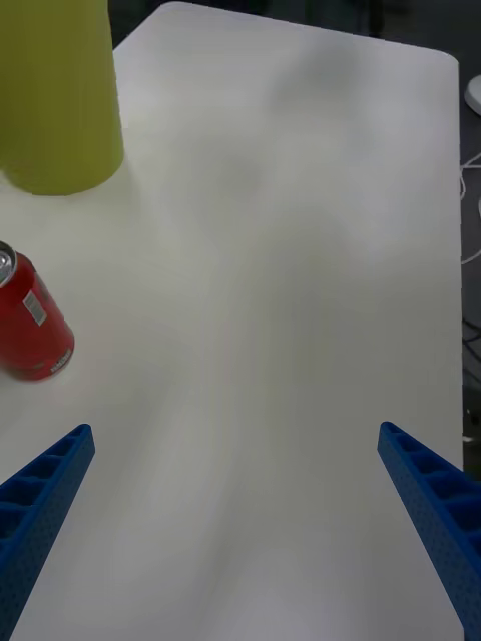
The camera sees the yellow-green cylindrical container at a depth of 40.8 cm.
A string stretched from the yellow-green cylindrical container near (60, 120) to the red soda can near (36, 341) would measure 25.0 cm.
